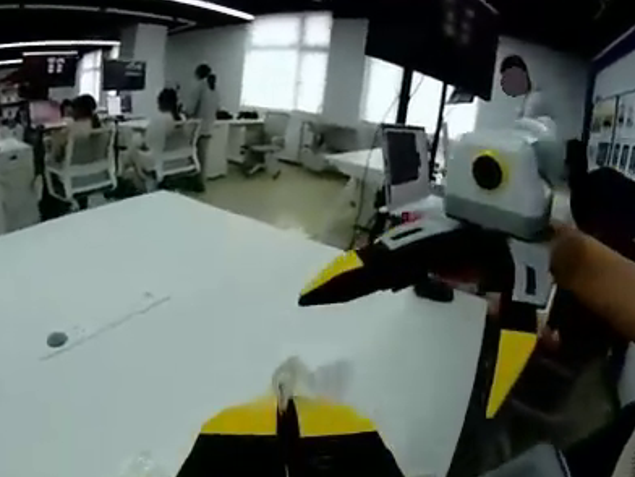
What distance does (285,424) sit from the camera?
9.8cm

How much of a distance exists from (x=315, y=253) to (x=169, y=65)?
695.6 centimetres

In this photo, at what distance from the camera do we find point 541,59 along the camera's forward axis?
131.87 inches

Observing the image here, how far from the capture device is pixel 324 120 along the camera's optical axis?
5.124m

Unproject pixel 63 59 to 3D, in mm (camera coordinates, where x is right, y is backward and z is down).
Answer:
(-2386, -2288, -1744)

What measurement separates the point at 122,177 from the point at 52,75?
136.7 centimetres

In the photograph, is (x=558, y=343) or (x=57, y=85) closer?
(x=558, y=343)

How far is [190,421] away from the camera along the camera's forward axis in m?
0.379

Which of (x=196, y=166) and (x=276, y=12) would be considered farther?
(x=276, y=12)

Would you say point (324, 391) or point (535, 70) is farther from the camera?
point (535, 70)

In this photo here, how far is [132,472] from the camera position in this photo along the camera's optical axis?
283mm

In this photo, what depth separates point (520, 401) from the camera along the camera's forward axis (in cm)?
91.8

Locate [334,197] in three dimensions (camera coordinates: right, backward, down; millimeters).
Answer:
(216, -4291, -517)

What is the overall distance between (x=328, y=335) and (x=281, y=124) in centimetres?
482.8

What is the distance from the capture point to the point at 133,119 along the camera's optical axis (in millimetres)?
3331

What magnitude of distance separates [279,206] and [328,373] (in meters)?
3.253

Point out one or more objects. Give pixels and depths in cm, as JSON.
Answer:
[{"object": "white counter", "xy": [83, 385], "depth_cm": 37.7}]

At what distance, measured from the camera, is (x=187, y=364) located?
0.475 meters
